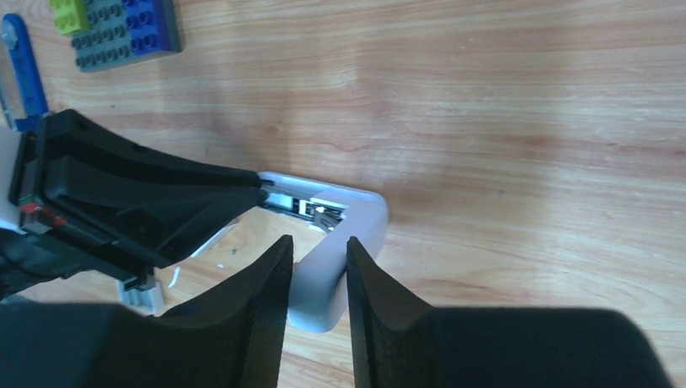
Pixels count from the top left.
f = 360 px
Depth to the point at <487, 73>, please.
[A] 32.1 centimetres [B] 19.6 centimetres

B

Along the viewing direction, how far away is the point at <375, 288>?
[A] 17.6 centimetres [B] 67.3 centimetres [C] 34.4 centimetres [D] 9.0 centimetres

D

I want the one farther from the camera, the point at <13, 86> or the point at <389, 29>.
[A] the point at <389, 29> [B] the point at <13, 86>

B

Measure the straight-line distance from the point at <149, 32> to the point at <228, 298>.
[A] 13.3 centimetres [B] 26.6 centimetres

B

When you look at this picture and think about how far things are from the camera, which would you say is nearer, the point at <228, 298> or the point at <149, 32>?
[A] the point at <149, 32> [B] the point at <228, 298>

B

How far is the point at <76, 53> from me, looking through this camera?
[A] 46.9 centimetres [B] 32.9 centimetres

B

